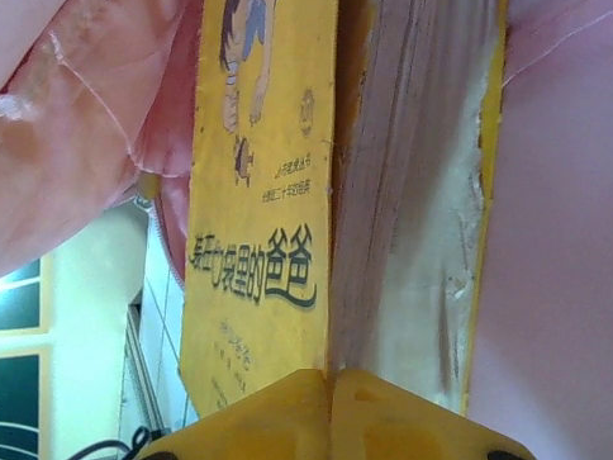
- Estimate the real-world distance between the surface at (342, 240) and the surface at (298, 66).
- They're about 1.6 inches apart.
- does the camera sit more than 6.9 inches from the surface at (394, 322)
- no
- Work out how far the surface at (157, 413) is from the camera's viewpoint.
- Approximately 21.5 inches.
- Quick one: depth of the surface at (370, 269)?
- It's about 4.0 inches away.
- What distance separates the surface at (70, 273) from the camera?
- The surface at (70, 273) sits about 25.7 inches away.
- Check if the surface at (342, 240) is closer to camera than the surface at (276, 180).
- yes
